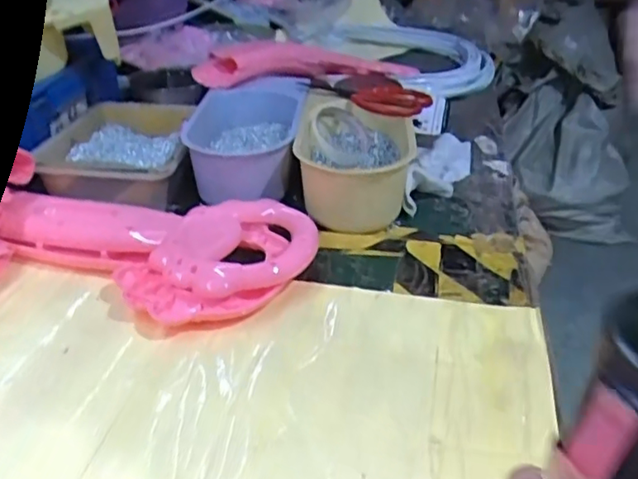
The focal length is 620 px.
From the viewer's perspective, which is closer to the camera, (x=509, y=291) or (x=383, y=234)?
(x=509, y=291)

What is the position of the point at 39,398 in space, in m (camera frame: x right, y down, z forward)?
(-0.226, 0.129, 0.498)

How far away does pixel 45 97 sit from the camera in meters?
0.806

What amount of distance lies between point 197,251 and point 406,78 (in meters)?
0.646

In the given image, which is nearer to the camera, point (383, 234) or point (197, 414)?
point (197, 414)

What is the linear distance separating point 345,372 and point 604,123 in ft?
6.360

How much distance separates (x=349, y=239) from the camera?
695mm

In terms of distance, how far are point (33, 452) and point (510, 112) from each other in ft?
6.182

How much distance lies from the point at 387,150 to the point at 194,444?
1.670ft

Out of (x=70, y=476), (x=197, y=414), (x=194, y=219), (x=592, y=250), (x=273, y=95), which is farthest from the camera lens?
(x=592, y=250)

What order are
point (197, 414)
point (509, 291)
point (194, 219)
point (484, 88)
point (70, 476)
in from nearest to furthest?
point (70, 476), point (197, 414), point (509, 291), point (194, 219), point (484, 88)

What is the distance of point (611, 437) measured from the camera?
0.433 ft

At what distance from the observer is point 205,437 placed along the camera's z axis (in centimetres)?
46.4

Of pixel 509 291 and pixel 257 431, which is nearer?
pixel 257 431

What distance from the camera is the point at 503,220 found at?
0.754m

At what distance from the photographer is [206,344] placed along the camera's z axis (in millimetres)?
557

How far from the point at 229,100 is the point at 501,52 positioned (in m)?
1.234

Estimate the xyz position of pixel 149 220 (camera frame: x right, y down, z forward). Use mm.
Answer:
(-184, -20, 671)

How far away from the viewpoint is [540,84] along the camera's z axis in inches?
84.41

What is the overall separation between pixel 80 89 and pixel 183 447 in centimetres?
60.0

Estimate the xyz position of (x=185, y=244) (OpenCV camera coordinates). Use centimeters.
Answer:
(-13.7, 0.5, 63.4)

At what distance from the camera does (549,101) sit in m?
2.106

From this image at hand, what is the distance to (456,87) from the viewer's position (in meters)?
1.123
